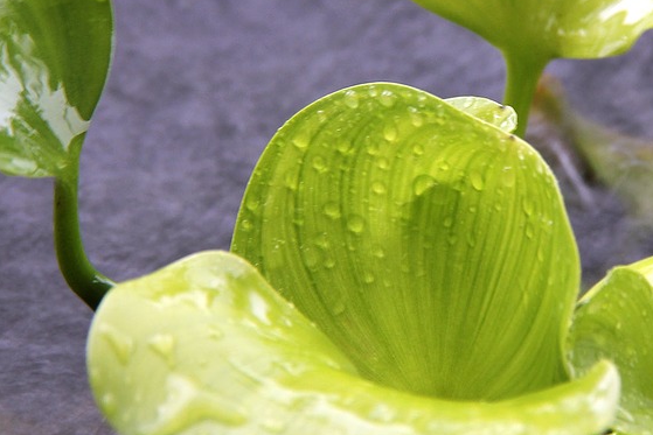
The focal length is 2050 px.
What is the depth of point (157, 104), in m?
0.45
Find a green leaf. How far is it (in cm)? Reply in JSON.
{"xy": [313, 404], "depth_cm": 27.8}
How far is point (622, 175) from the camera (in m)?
0.43
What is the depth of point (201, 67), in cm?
46.5
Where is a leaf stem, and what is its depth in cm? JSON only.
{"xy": [71, 238], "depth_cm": 34.8}
